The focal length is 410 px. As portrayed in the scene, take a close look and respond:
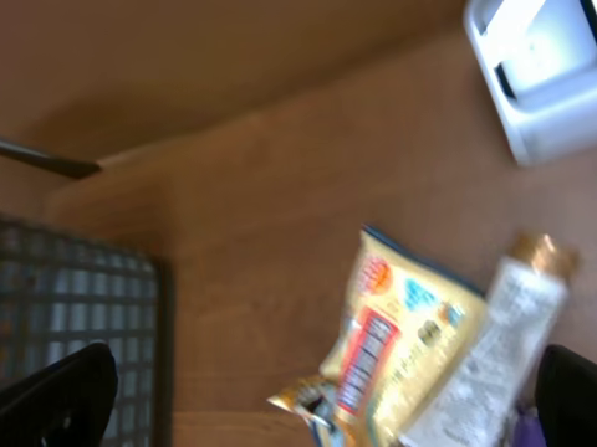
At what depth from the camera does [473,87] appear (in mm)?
394

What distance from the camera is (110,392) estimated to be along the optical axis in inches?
3.70

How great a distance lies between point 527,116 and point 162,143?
1.686 feet

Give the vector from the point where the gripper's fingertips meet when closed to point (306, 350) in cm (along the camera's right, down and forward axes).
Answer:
(0.5, 10.3, 33.9)

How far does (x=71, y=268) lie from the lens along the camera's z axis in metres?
0.432

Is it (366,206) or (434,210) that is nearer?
(434,210)

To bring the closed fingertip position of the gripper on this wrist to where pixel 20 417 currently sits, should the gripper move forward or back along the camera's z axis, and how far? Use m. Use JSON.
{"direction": "back", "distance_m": 0.028}

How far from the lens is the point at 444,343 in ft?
1.139

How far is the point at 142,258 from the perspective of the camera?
523 millimetres

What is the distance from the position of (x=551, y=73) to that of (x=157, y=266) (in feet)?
1.599

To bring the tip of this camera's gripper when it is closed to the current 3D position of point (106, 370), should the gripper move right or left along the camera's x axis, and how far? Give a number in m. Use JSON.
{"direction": "left", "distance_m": 0.047}

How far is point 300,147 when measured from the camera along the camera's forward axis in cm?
49.3

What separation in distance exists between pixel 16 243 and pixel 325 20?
1.219 feet

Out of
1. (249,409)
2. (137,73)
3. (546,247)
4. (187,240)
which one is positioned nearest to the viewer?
(546,247)

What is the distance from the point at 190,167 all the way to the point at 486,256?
0.414 metres

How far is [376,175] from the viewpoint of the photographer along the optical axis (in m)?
0.432

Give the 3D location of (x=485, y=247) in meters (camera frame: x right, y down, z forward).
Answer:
(0.171, 0.022, 0.360)

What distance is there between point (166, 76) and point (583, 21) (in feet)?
1.426

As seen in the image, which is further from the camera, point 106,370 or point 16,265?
point 16,265

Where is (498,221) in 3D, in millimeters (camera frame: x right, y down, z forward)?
(182, -2, 358)

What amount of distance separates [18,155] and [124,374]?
1.790 feet

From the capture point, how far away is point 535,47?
0.297 metres

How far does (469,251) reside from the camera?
366mm

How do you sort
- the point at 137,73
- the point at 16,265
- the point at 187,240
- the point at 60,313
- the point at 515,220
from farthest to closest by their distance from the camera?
the point at 187,240 → the point at 137,73 → the point at 60,313 → the point at 16,265 → the point at 515,220

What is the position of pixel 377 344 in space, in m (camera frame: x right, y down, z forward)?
(0.070, 0.108, 0.355)

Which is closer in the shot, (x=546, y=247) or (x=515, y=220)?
(x=546, y=247)

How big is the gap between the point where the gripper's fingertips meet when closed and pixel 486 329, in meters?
0.251
